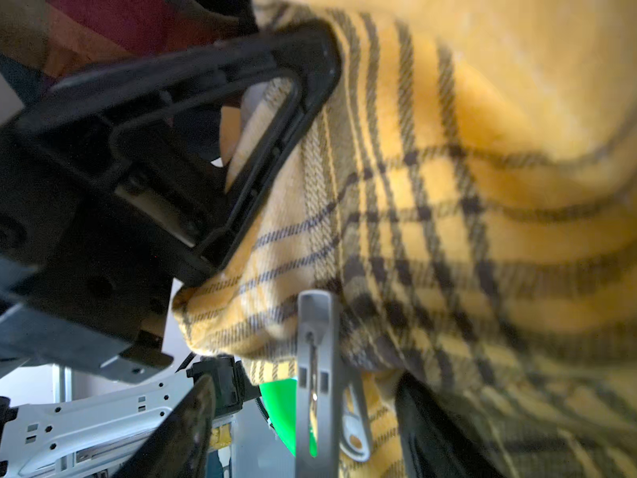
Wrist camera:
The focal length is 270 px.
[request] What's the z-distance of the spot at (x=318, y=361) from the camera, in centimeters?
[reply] 7.7 cm.
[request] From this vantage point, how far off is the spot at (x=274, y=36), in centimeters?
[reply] 6.4 cm.
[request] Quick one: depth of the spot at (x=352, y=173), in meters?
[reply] 0.069 m.
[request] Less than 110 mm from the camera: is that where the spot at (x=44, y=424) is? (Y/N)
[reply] N.
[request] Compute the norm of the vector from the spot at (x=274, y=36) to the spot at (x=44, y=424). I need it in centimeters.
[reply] 43.6 cm.
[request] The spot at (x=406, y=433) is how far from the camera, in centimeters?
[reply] 7.9 cm.
